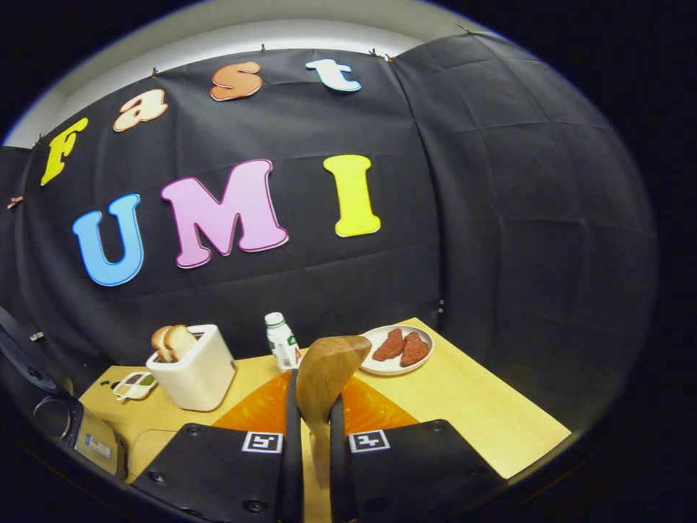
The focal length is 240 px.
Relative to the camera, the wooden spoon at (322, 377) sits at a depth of 90 millimetres.
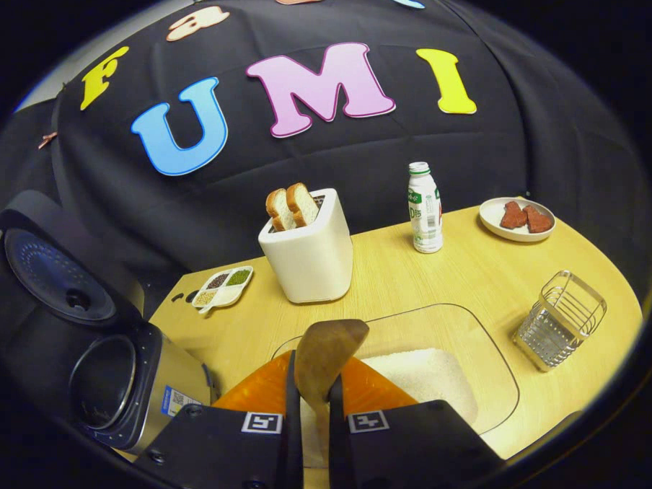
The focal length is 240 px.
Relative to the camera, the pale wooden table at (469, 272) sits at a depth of 372 millimetres.
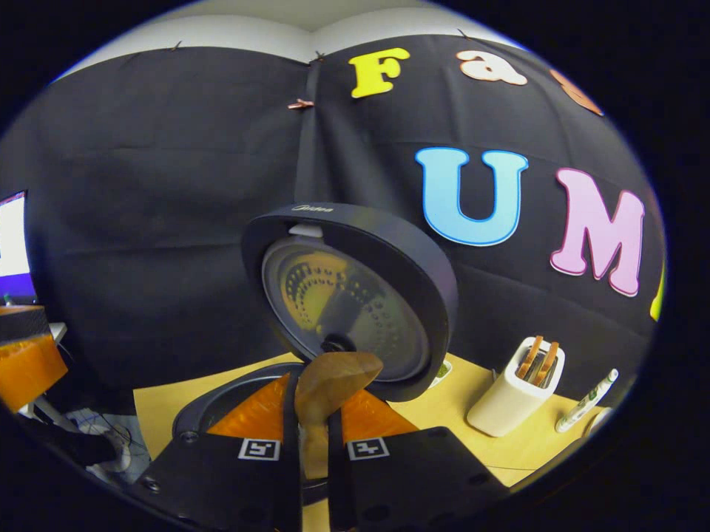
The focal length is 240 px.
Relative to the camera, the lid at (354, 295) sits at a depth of 201 millimetres.
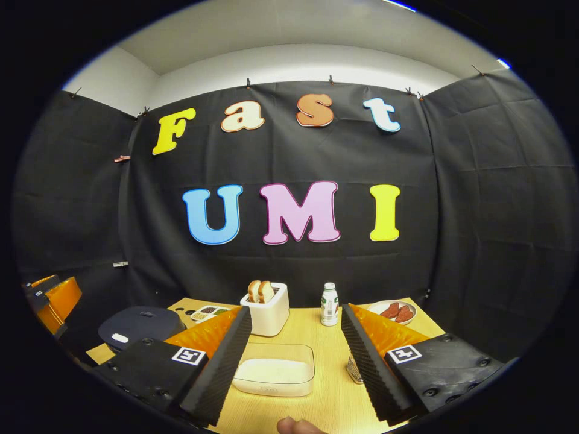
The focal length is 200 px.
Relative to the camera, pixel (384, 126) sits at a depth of 919 millimetres.
